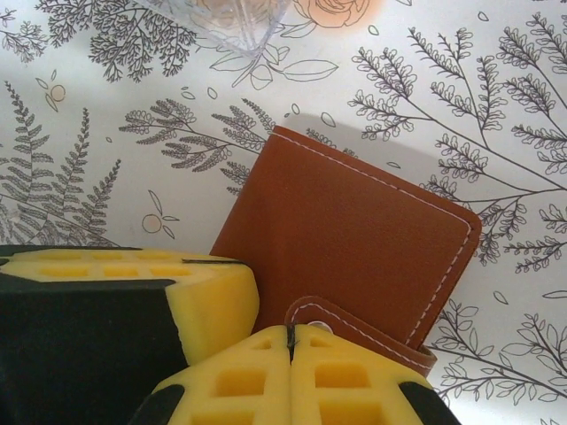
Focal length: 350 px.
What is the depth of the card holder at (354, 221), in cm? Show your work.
Physical size ≈ 7.3 cm
Edge pixels: (231, 211), (444, 306)
Size in the image = sqrt((444 - 231)^2 + (306 - 211)^2) = 233 px
Depth = focal length * physical size / size in the image = 350 * 7.3 / 233 = 11.0 cm
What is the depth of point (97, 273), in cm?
8.2
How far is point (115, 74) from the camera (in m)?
0.146
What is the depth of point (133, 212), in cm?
14.2
